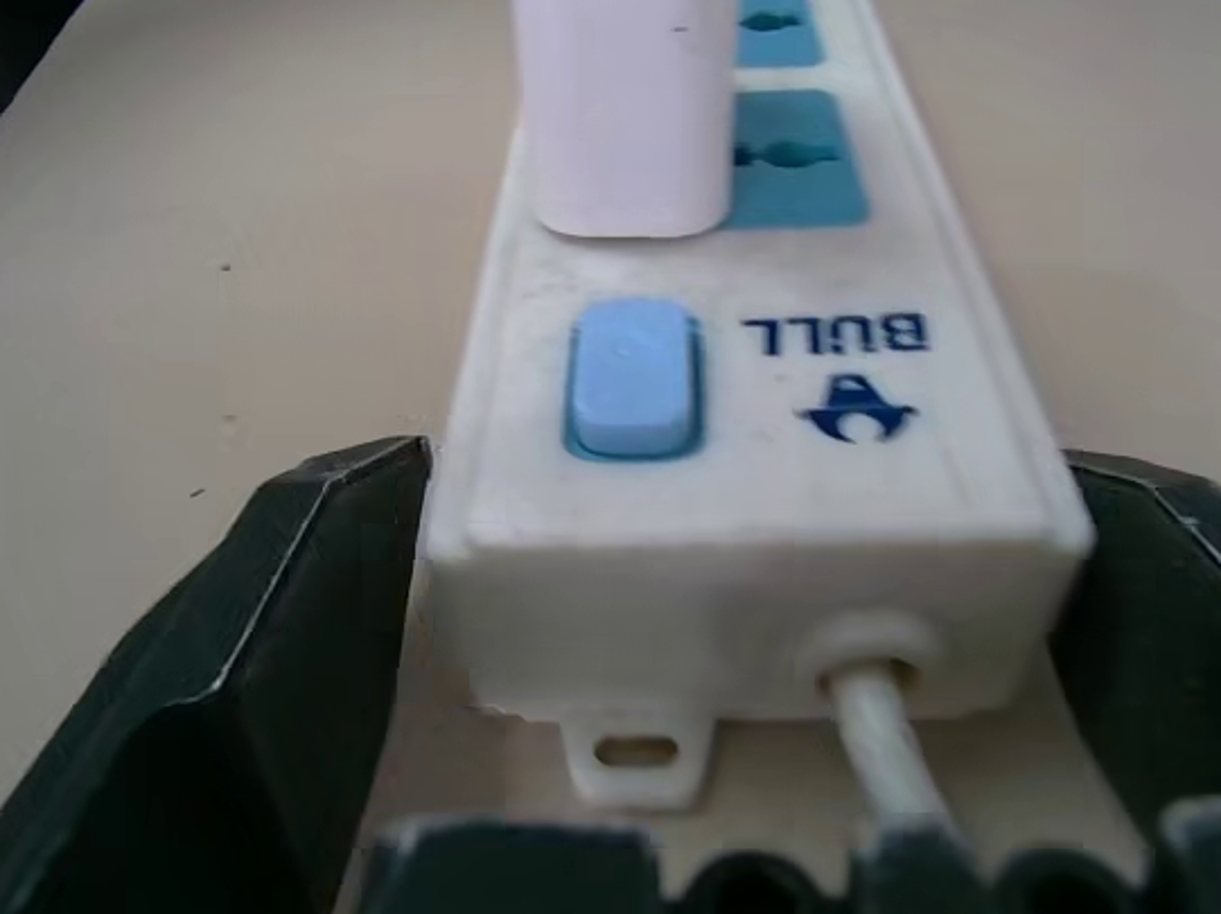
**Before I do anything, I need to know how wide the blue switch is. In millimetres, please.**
I'd estimate 13 millimetres.

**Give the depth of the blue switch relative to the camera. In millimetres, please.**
Close to 83 millimetres.

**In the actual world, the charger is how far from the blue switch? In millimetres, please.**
About 35 millimetres.

